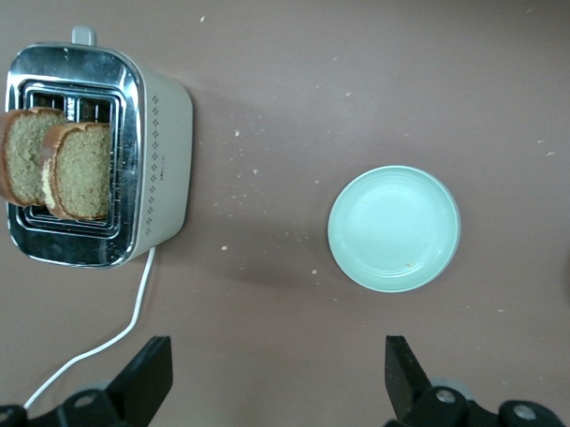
Operator: Moving the pale mint-green plate seen at (394, 220) away from the photo's centre by pulling: which side is the puller on, right or left?
Robot: right
Operator: If this image were spun half a turn, would the gripper appear right of the toaster?
Robot: no
Operator: In a left-to-right mirrored copy of this picture, which half holds the toaster: right or left?
Robot: right
